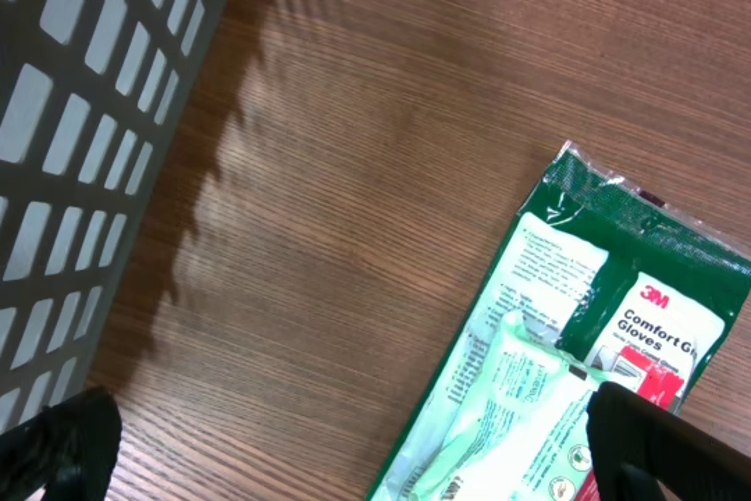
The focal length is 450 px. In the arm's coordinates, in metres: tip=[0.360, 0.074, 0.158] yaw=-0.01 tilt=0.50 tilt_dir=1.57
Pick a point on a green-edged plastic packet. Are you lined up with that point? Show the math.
Green-edged plastic packet: at (623, 279)
Spot straight below the gripper: (353, 321)
Offset right in the image ≈ 0.152 m
Offset up in the image ≈ 0.027 m
Image right, in the arm's axes = (cos(yaw), sin(yaw)) = (cos(-0.01), sin(-0.01)) = (1.000, -0.010)
Image up, in the arm's axes = (-sin(yaw), cos(yaw)) = (0.010, 1.000)
Move = offset right · image right + offset up · image up = 0.152 · (1.000, -0.010) + 0.027 · (0.010, 1.000) = (0.152, 0.025) m
Goal = tip + move = (0.360, 0.074) + (0.152, 0.025) = (0.512, 0.099) m
Distance to move = √(0.152² + 0.025²) = 0.154 m
Lined up (within 0.02 m)? 0.154 ≥ 0.02, so no
